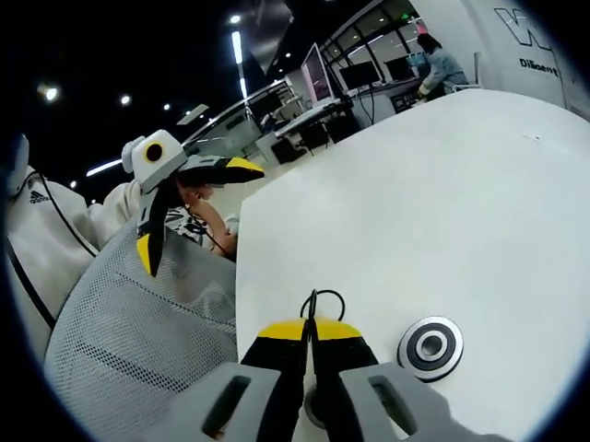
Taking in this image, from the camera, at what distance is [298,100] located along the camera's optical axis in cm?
354.8

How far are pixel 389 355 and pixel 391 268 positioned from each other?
0.255 ft

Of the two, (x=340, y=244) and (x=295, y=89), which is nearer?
(x=340, y=244)

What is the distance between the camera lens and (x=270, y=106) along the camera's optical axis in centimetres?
308.2

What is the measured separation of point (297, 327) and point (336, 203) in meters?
0.219

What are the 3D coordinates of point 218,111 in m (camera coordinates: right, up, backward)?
(-2.272, 3.072, -4.232)

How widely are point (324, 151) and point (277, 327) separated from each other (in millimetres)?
522

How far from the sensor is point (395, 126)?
0.438 m

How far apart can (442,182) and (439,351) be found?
8.07 inches

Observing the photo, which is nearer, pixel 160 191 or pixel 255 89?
pixel 160 191

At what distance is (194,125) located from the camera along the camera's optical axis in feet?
13.800

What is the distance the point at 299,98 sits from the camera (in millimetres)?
3443

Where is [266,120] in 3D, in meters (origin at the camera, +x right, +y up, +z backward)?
(-0.697, 2.017, -3.278)

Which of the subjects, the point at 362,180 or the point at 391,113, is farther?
the point at 391,113

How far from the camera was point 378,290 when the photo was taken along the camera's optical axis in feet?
0.484

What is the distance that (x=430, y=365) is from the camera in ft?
0.229

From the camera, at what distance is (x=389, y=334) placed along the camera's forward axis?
0.114m

